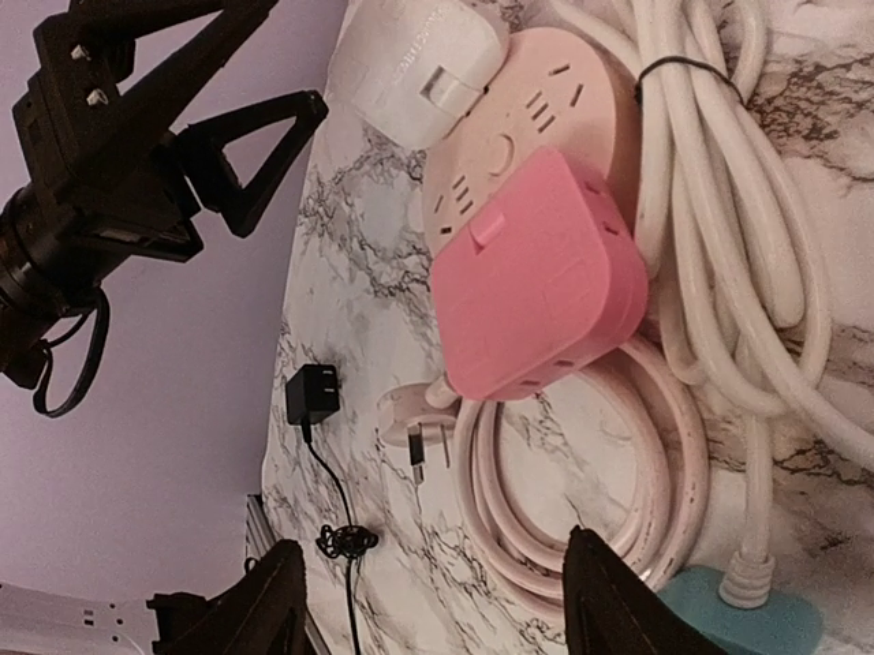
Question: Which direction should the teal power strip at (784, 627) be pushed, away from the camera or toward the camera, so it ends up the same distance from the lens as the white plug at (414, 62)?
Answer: Away from the camera.

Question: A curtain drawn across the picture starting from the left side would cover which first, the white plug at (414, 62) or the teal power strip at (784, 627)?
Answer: The white plug.

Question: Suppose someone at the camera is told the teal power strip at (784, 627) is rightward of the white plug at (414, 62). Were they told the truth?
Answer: Yes.

